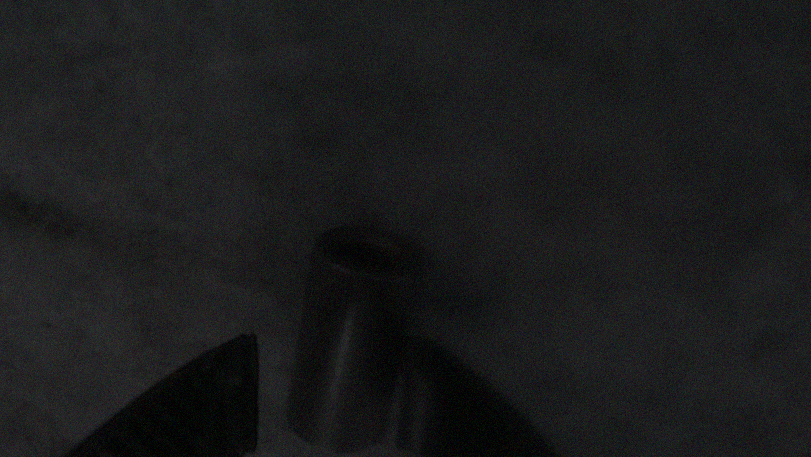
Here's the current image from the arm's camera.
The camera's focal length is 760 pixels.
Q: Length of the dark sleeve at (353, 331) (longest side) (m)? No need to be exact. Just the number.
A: 0.04
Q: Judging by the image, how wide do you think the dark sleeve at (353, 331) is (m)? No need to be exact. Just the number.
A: 0.02
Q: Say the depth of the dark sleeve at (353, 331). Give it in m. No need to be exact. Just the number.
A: 0.12
